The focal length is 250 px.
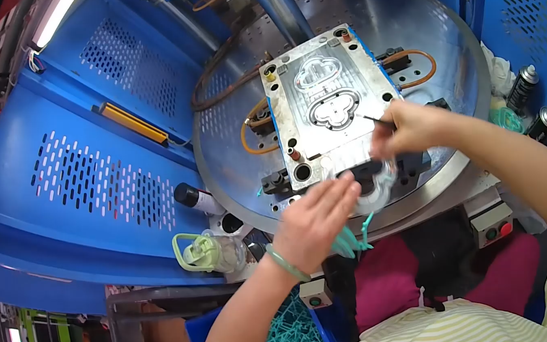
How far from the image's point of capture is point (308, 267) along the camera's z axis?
0.29m

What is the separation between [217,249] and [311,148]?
0.41 m

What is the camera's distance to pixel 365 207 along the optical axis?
315mm

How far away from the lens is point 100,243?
1.716ft

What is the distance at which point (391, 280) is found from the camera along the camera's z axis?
1.773ft

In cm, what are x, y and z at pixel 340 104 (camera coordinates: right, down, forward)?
(12.6, -12.7, 45.2)

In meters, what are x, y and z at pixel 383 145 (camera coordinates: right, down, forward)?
(0.145, -0.034, 0.306)

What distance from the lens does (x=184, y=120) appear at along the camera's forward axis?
101.3 centimetres

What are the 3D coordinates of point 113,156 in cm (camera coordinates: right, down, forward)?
(-49.4, -4.7, 65.0)

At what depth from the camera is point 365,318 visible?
0.51 m

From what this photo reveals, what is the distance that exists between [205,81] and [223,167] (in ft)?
1.62

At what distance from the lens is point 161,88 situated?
3.161ft

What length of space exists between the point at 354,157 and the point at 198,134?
0.69 meters

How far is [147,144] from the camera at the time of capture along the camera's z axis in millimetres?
782

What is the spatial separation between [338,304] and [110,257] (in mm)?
978

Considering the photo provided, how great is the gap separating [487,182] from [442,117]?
1.468 ft

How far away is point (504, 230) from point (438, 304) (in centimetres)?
31.8

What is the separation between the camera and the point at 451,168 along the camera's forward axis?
455 millimetres
